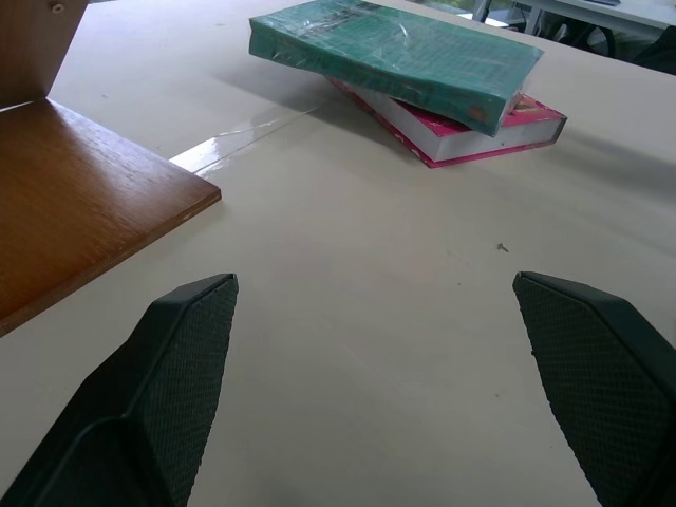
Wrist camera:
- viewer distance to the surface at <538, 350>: 3.7 inches
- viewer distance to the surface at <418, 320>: 7.8 inches
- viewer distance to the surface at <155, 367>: 2.4 inches
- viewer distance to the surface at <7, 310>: 6.9 inches
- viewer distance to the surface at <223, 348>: 3.6 inches
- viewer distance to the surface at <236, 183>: 10.5 inches
